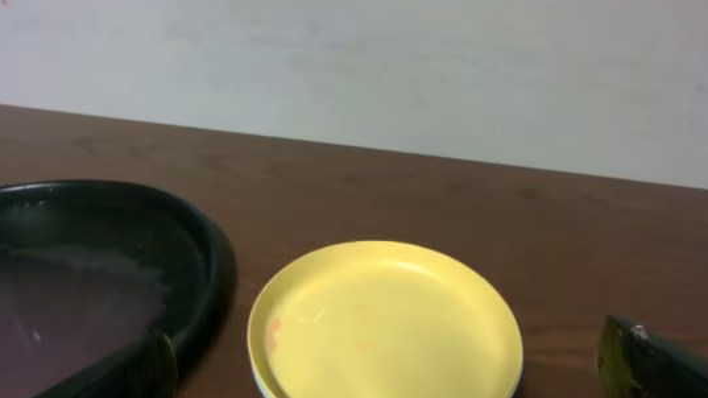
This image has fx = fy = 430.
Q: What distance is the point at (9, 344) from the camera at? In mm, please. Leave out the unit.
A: 303
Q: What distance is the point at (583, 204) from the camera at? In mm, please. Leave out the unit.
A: 509
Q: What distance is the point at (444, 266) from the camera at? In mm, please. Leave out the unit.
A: 357
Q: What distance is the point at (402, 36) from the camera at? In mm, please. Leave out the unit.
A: 551
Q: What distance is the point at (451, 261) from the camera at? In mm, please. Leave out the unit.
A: 356
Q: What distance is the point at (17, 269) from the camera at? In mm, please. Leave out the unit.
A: 369
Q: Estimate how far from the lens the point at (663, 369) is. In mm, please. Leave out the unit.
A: 71
